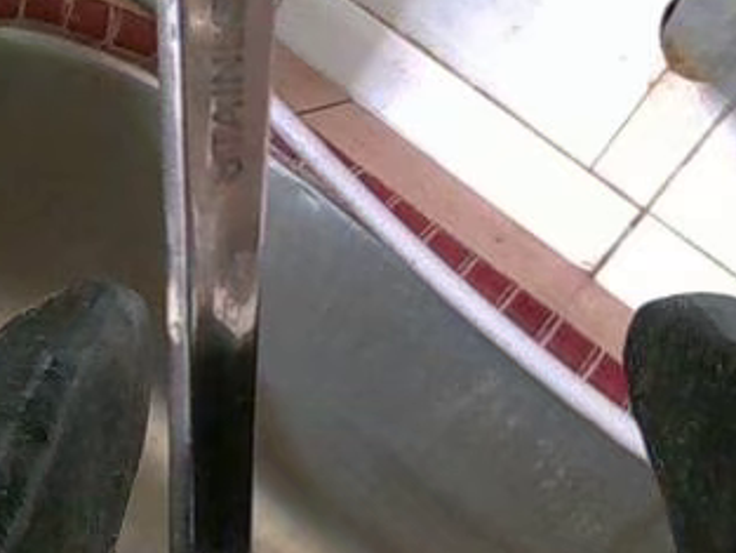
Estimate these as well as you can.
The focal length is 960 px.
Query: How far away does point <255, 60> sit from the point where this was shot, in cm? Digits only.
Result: 7.3
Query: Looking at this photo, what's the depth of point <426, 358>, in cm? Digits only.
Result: 34.5
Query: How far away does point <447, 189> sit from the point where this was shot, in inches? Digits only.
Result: 15.7
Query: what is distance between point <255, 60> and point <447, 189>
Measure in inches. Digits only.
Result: 13.0
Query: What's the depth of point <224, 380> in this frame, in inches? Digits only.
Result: 3.3
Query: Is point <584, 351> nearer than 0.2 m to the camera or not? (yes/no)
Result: no
